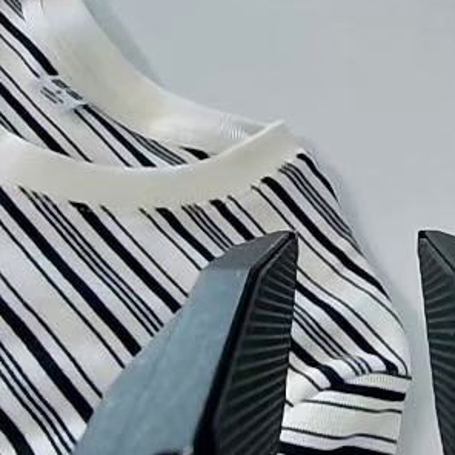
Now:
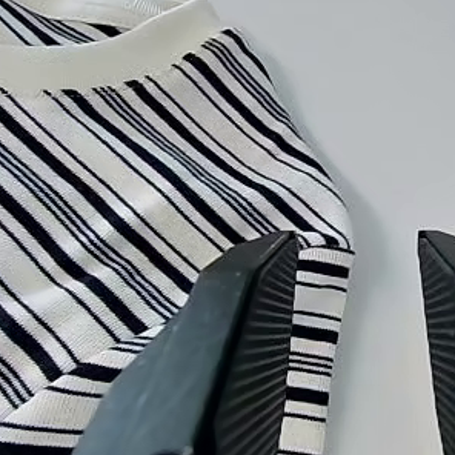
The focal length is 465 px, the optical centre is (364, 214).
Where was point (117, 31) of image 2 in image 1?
[206, 155]
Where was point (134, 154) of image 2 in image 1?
hidden
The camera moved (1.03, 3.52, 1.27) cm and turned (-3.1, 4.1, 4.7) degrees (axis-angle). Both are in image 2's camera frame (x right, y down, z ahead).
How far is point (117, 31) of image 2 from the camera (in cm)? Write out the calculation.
Same point in image 1: (206, 155)
Lens distortion: small
Without the rotation = (206, 155) rotated by (3.1, -4.1, -4.7) degrees = (161, 142)
Disparity in y = 142 - 31 = 111 px
Pixels from centre = 142 - 214 = -72 px
Depth = (focal length × move down - pixels from centre × move ahead) / disparity = (465 × 3.52 - (-72) × 1.27) / 111 = (1636.8 - (-91.44)) / 111 = 1728.24 / 111 = 15.6 cm
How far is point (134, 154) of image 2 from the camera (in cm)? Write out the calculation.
Same point in image 1: hidden, so can't triangulate
Depth ≈ 14.9 cm
